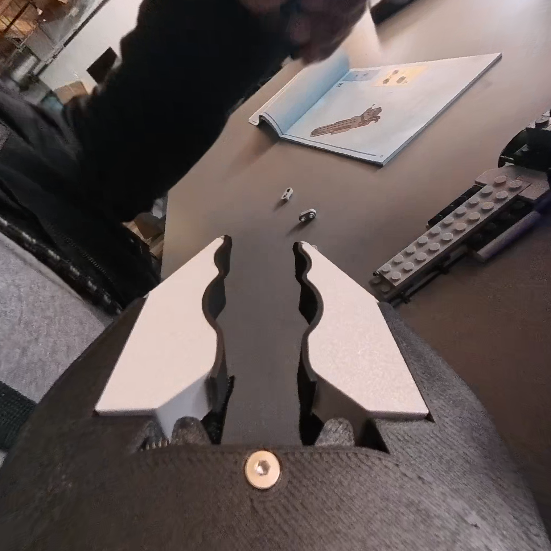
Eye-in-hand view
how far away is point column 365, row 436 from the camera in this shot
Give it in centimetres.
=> 6.7 centimetres
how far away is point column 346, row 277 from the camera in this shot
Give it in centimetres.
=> 10.8 centimetres
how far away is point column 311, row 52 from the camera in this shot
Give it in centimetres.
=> 19.9 centimetres
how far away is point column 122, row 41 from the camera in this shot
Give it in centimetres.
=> 22.5 centimetres
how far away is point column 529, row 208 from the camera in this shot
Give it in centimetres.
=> 14.7 centimetres
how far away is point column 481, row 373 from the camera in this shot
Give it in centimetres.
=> 13.0 centimetres
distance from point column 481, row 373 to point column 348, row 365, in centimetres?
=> 9.0 centimetres
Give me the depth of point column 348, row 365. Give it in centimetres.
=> 7.6 centimetres
